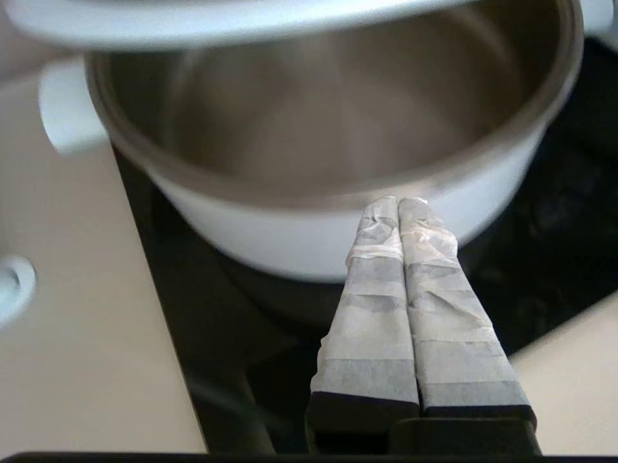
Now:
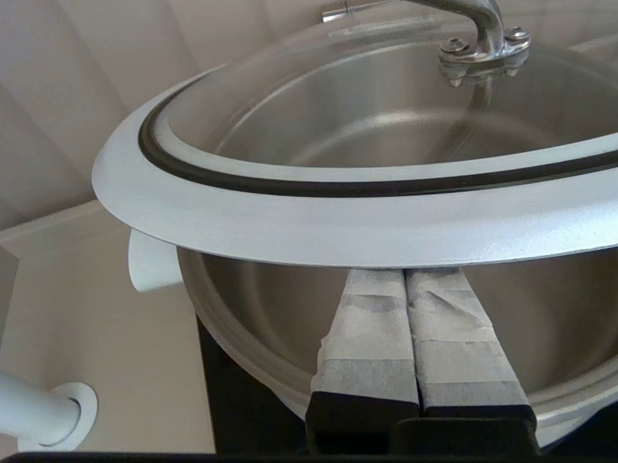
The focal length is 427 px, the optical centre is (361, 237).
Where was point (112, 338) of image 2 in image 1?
[41, 216]
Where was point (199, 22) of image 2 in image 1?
out of view
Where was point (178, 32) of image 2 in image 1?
out of view
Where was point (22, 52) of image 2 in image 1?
out of view
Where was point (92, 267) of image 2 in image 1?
[8, 156]
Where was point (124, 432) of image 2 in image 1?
[67, 290]
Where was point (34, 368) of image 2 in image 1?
out of view
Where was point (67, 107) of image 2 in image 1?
out of view
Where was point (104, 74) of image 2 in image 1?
out of view
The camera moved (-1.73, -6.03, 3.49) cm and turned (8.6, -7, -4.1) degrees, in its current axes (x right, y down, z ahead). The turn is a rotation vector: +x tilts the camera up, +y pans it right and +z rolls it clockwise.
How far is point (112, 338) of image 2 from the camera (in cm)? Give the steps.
Same point in image 1: (41, 216)
Lens distortion: small
With the camera's turn undone = (41, 216) rotated by (-8.6, 7, 4.1) degrees = (116, 260)
Disparity in y = 260 - 338 = -78 px
Pixels from centre = 260 - 237 = 23 px
Depth = (focal length * move down - pixels from centre * move ahead) / disparity = (427 * (-6.03) - 23 * 3.49) / (-78) = (-2574.81 - 80.27) / (-78) = -2655.08 / (-78) = 34.0 cm
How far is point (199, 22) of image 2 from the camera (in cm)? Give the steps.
Same point in image 1: out of view, so can't triangulate
Depth by eye ~ 38.4 cm
